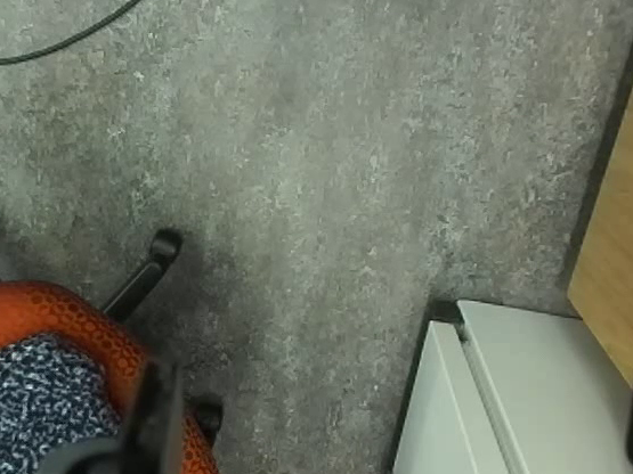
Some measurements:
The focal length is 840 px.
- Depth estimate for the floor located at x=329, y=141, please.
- ~140.5 cm
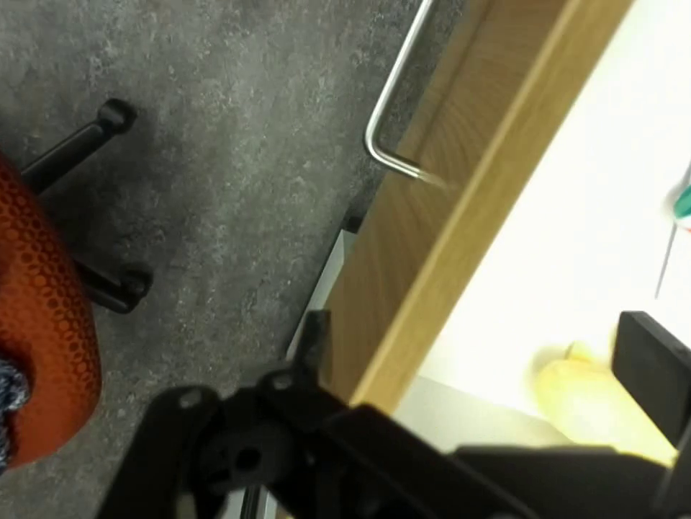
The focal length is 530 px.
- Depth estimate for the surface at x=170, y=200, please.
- ~110.3 cm
